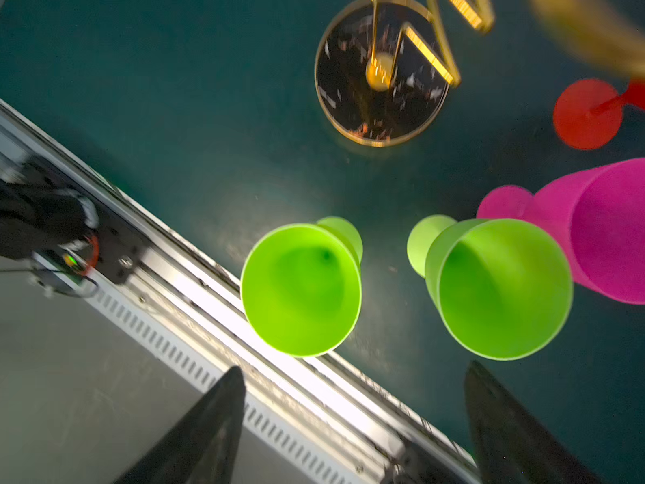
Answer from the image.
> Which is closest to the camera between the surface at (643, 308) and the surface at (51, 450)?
The surface at (643, 308).
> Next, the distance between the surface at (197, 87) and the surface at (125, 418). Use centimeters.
42.9 cm.
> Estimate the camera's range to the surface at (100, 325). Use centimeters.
41.5 cm.
